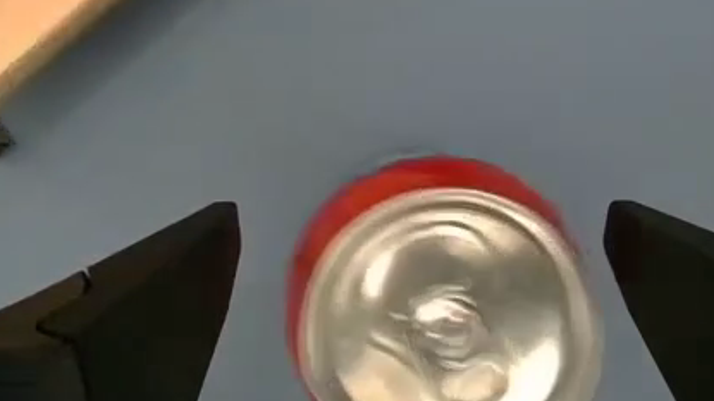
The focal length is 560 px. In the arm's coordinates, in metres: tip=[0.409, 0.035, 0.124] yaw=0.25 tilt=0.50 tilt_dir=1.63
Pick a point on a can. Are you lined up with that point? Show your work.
Can: pixel (444, 329)
Spot straight below the gripper: (398, 221)
Error right in the picture ≈ 0.012 m
Error up in the picture ≈ -0.027 m
Picture right, in the arm's axes = (cos(yaw), sin(yaw)) = (cos(0.25), sin(0.25)) = (0.969, 0.247)
Picture up, in the arm's axes = (-sin(yaw), cos(yaw)) = (-0.247, 0.969)
Move = error right × picture right + error up × picture up = 0.012 × (0.969, 0.247) + (-0.027) × (-0.247, 0.969) = (0.018, -0.023) m
New position = tip + move = (0.409, 0.035) + (0.018, -0.023) = (0.427, 0.012) m
Distance to move = √(0.018² + (-0.023)²) = 0.029 m
Lined up (within 0.02 m)? 0.029 ≥ 0.02, so no
